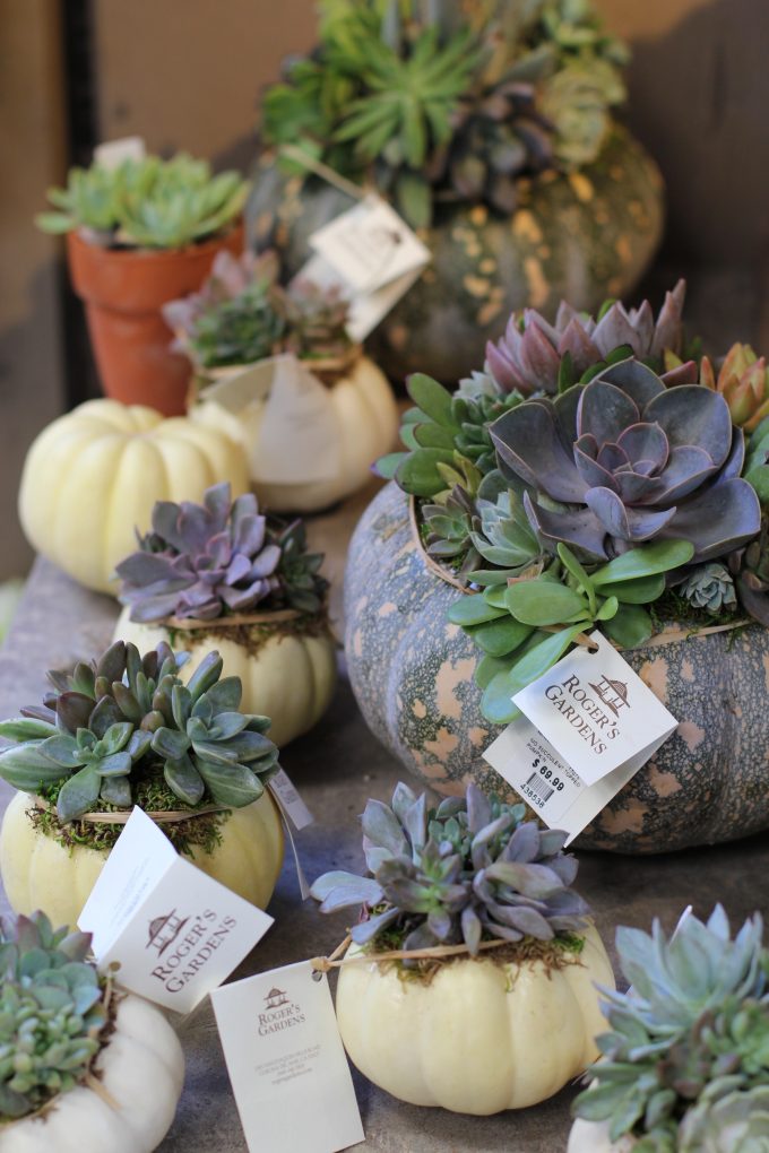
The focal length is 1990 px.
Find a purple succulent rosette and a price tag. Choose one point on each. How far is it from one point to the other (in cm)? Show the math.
Purple succulent rosette: pixel (630, 465), depth ≈ 74.9 cm
Price tag: pixel (579, 737), depth ≈ 75.1 cm
Difference in the image plane ≈ 10.4 cm
Depth difference = 75.1 − 74.9 = 0.2 cm
Straight-line distance = √(difference in the image plane² + depth difference²) = √(10.4² + 0.2²) = 10.4 cm
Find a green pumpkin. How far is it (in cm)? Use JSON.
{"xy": [489, 253], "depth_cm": 119.4}
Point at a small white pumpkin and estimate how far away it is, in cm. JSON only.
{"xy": [475, 1030], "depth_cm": 68.3}
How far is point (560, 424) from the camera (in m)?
0.784
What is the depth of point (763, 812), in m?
0.804
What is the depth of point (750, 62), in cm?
134.6
